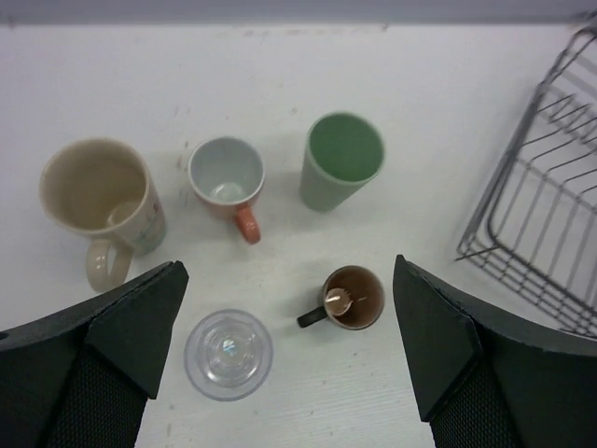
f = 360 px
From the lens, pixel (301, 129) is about 0.531 m away.
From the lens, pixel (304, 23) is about 0.594 m away.
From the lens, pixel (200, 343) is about 0.342 m away.
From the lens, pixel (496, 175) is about 0.565 m away.
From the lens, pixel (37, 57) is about 0.494 m away.
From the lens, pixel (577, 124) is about 0.624 m away.
